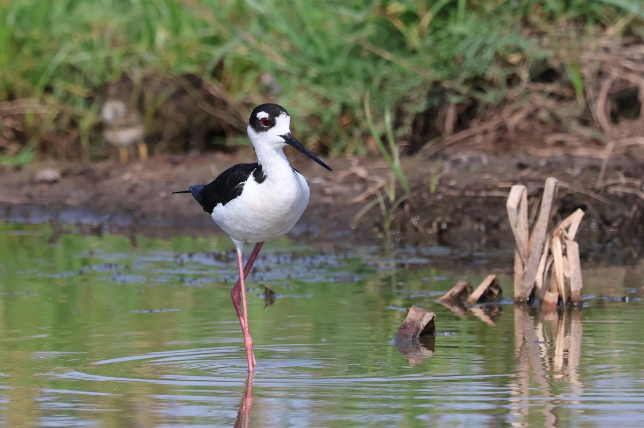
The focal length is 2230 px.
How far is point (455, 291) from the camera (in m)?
12.383
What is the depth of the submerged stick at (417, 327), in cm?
1046.1
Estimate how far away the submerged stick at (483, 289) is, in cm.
1233.6
